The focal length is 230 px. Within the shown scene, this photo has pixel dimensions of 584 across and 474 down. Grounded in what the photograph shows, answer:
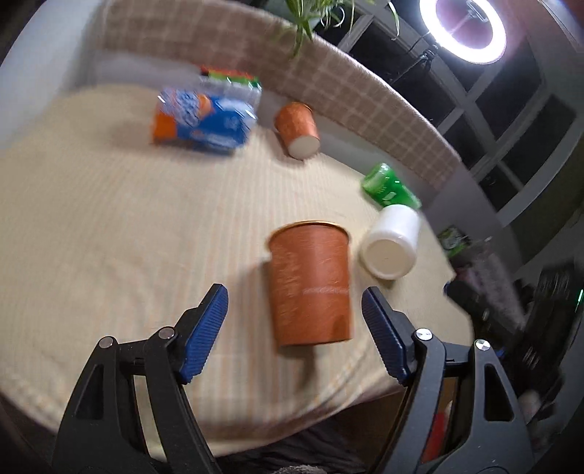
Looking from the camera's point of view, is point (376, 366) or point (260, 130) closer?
point (376, 366)

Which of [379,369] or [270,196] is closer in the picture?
[379,369]

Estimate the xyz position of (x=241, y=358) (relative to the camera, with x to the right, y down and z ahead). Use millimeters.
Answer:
(-37, 92, 141)

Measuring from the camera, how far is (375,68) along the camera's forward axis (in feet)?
2.98

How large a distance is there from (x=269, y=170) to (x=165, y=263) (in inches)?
7.52

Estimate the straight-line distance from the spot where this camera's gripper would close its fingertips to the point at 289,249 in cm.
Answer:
3.7

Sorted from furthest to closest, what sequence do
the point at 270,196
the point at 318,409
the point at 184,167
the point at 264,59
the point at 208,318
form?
the point at 264,59 → the point at 270,196 → the point at 184,167 → the point at 318,409 → the point at 208,318

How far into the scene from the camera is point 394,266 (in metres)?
0.25

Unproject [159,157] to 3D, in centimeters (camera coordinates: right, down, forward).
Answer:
(-14.7, -8.2, 20.9)

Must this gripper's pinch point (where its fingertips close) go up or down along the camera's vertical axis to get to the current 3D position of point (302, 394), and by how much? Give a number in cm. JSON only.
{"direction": "down", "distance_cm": 9.3}

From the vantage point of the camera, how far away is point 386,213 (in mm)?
292

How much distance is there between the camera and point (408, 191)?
1.321ft

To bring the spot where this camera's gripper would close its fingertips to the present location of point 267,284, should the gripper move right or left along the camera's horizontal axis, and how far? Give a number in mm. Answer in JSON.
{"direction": "left", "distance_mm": 21}

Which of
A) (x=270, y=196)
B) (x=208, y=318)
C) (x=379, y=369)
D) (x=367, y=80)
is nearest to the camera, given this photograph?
(x=208, y=318)

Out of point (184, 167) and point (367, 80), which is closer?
point (184, 167)

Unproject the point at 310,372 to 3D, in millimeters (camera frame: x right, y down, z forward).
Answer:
(15, 116, 159)

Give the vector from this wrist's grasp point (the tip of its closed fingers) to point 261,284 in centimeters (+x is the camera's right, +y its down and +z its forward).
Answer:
(-2.6, 1.1, 5.9)

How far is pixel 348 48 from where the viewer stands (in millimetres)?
805

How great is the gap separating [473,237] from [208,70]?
1.25 m

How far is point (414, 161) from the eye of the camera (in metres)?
0.50

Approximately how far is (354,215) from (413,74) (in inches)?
47.94

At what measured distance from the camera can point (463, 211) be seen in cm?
69.4

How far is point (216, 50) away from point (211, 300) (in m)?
0.39

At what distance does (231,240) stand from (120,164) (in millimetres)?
147

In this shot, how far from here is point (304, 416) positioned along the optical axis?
0.13 meters

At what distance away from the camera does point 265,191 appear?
0.27m

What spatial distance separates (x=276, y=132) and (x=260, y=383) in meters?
0.38
